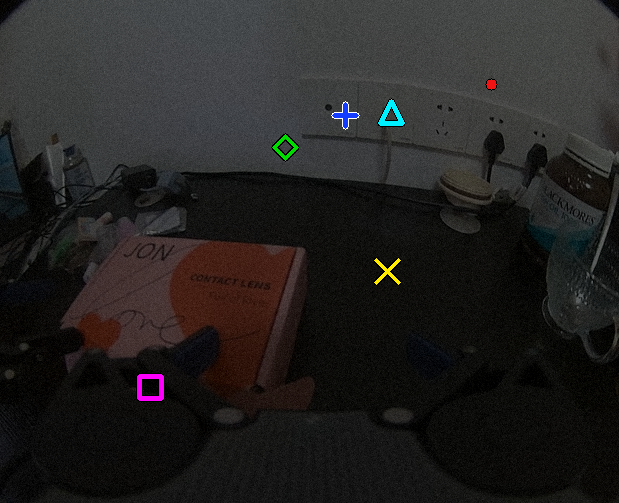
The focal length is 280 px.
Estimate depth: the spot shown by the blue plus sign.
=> roughly 0.376 m
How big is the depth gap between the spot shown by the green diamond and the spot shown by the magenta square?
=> roughly 0.357 m
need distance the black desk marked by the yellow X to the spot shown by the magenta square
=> roughly 0.241 m
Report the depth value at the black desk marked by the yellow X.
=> roughly 0.278 m
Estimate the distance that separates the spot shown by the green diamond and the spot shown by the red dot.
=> roughly 0.340 m
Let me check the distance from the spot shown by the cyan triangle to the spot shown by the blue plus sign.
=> roughly 0.068 m
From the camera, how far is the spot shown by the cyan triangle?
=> roughly 0.357 m
